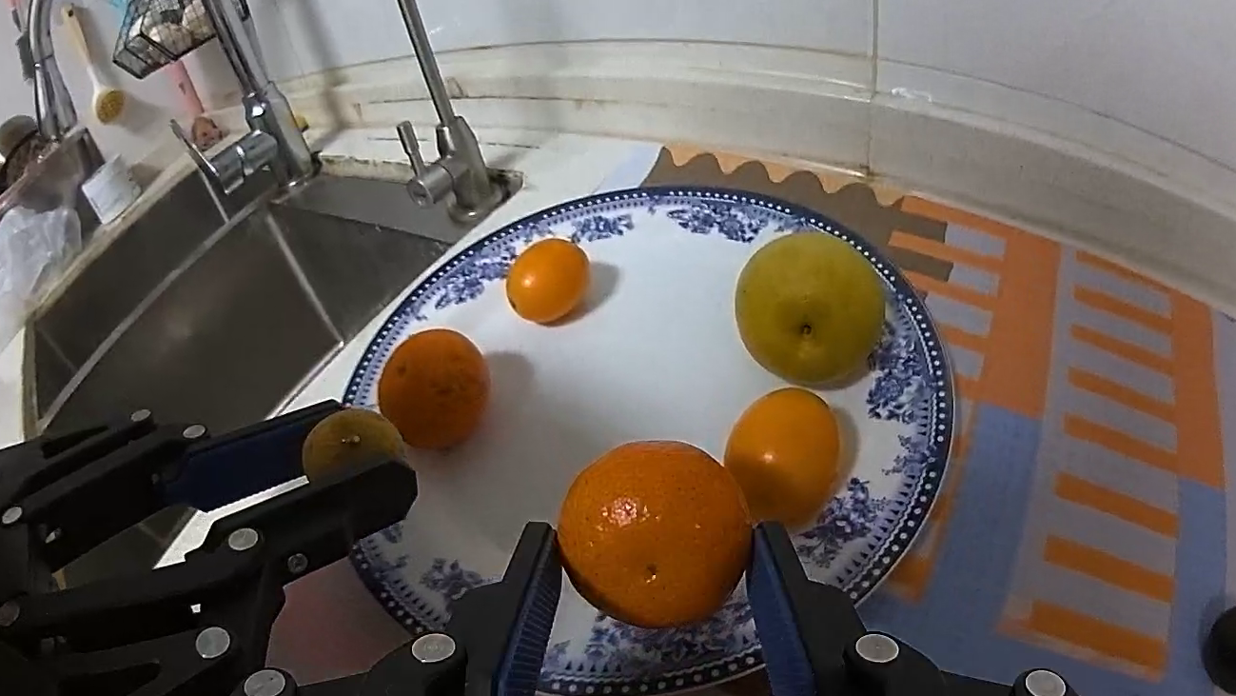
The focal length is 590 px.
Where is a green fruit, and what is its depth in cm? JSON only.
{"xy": [811, 306], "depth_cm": 16.9}
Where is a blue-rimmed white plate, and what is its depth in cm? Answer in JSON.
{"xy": [652, 357], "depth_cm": 21.4}
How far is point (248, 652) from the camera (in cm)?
7.6
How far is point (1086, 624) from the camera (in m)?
0.124
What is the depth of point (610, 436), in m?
0.194
